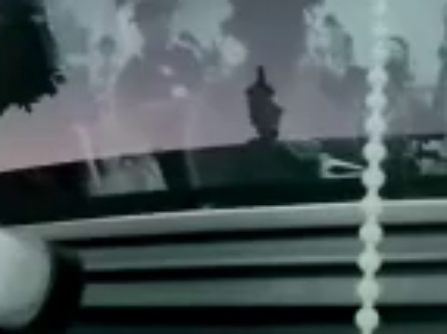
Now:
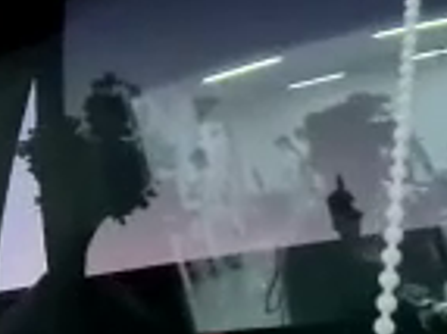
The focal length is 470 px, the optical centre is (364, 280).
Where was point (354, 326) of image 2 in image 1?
moved
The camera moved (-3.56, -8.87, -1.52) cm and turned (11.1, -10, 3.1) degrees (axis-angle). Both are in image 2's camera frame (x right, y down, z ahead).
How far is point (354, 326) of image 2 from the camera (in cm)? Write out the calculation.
In image 1: it moved, so can't triangulate
Depth ≈ 35.0 cm
